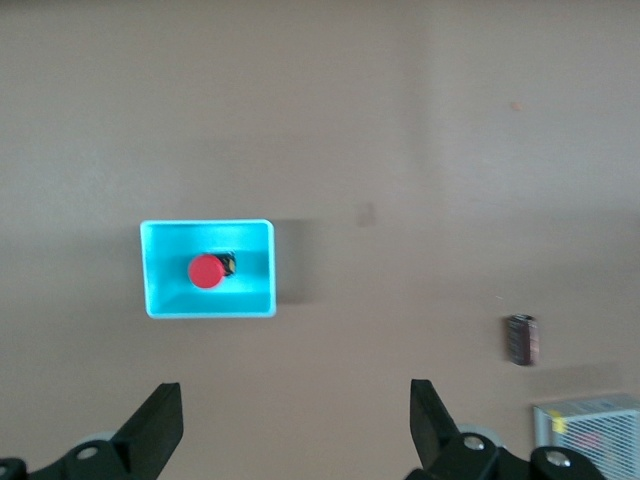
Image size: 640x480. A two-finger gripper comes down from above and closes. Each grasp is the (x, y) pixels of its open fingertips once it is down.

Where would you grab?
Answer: [[138, 274], [176, 269]]

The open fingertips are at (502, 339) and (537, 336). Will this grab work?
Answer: Yes

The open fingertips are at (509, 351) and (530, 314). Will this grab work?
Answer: No

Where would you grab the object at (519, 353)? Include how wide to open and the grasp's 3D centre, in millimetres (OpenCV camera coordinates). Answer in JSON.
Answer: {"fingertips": [[508, 311], [522, 367]], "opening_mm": 82, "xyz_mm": [256, 127, 512]}

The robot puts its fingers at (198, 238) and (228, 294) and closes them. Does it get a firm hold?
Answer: Yes

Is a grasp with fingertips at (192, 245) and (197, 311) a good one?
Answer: No

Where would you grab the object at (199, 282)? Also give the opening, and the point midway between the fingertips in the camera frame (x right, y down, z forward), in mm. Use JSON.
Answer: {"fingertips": [[197, 246], [227, 288]], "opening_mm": 60, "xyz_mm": [-128, 27, 452]}

